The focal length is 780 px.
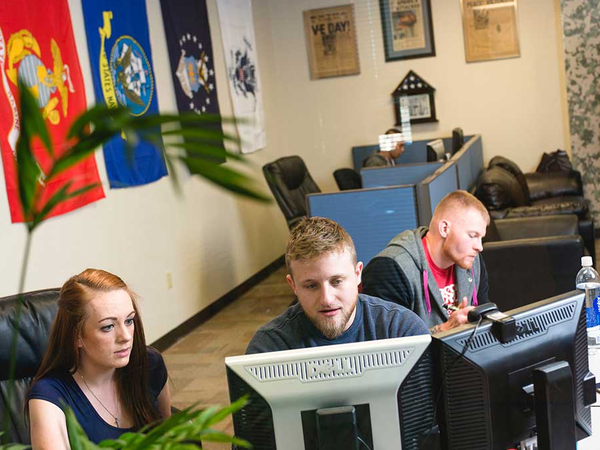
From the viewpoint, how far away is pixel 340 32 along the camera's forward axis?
6480 millimetres

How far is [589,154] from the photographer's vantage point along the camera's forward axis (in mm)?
6756

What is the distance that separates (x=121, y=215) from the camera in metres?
4.62

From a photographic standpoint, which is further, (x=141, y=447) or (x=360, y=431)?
(x=360, y=431)

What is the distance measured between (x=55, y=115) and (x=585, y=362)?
10.2 feet

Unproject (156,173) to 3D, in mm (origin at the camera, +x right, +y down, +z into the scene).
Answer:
(-921, -330, 5049)

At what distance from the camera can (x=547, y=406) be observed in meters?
1.41

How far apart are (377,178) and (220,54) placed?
2093 mm

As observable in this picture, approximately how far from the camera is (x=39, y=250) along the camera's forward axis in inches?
152

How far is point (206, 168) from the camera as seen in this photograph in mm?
773

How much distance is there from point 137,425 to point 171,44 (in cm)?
378

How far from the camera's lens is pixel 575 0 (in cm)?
655

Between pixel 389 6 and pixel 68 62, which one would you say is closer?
pixel 68 62

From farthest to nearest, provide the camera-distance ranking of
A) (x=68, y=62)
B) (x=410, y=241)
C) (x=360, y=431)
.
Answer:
1. (x=68, y=62)
2. (x=410, y=241)
3. (x=360, y=431)

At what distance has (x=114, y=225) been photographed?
14.9 feet

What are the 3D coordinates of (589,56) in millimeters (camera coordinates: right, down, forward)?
(2482, -1448, 6602)

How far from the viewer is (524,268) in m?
4.02

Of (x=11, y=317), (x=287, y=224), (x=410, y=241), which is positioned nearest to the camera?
(x=11, y=317)

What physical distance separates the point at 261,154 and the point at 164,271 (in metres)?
1.96

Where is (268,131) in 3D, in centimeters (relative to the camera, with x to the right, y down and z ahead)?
(-27, -82, 683)

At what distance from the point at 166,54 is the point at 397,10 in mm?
2113

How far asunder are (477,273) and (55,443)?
1606mm
